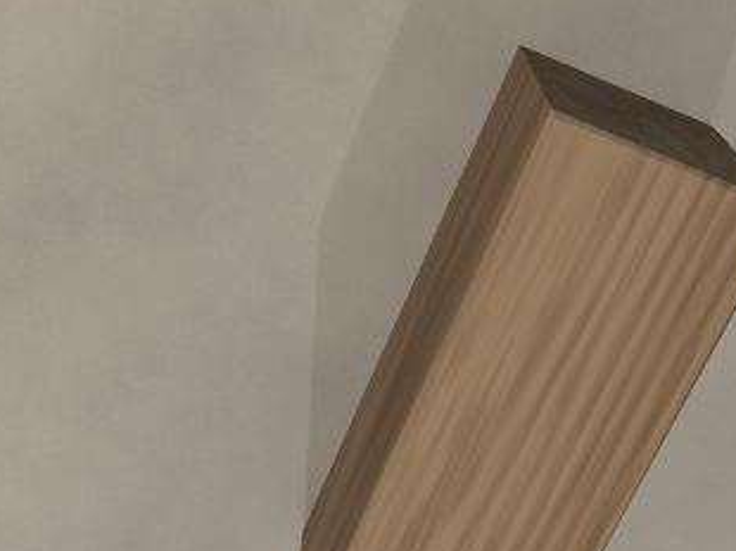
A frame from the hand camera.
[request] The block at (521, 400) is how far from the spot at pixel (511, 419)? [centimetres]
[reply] approx. 0.4 centimetres
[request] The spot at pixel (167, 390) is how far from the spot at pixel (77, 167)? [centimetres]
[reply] approx. 5.0 centimetres
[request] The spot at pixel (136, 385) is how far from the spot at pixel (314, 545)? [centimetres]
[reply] approx. 5.0 centimetres
